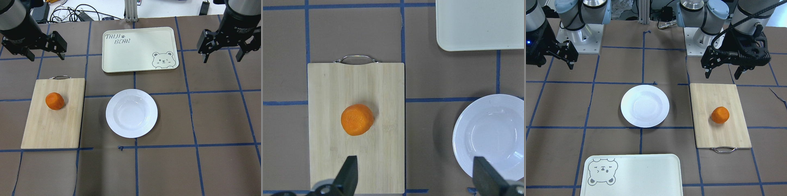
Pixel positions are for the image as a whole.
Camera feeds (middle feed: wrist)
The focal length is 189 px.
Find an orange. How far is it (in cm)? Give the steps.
Pixel: (357, 119)
Opposite edges: (344, 129), (369, 109)
Size in the image = √((369 − 344)² + (129 − 109)²) = 32 px
Physical size ≈ 7.4 cm
Depth = focal length × physical size ÷ size in the image = 189 × 7.4 ÷ 32 = 43.7 cm
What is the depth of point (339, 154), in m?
0.480
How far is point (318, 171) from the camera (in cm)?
48.2
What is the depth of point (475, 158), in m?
0.144
